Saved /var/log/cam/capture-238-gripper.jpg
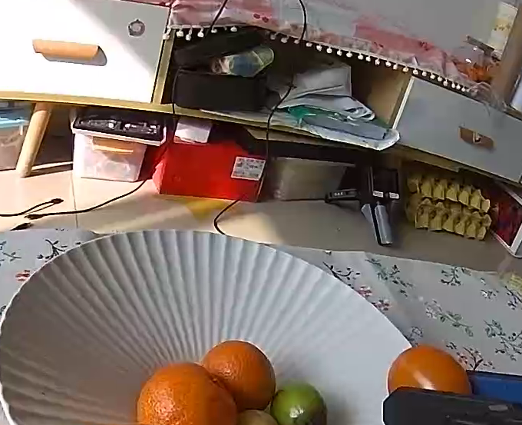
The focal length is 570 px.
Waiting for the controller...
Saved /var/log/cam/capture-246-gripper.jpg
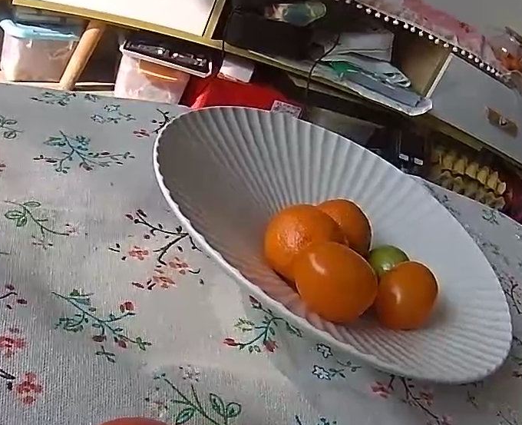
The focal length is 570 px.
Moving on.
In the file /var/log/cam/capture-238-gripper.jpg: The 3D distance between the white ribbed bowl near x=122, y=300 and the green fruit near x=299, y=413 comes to 11 centimetres.
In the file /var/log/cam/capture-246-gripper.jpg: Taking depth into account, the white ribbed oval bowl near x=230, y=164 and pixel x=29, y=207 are 11 centimetres apart.
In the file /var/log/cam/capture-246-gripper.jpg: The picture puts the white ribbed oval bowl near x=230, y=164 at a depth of 32 centimetres.
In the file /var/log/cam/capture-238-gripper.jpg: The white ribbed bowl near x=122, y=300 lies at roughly 28 centimetres from the camera.
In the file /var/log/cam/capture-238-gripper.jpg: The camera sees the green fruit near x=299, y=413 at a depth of 24 centimetres.
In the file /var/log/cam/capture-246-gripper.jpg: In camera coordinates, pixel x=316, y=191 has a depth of 35 centimetres.
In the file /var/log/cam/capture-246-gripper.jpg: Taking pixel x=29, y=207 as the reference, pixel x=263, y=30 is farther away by 86 centimetres.
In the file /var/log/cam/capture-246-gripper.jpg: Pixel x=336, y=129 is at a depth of 134 centimetres.
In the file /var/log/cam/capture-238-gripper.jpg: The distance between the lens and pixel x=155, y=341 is 28 centimetres.
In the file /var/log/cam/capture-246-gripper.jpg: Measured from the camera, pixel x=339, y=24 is 121 centimetres away.
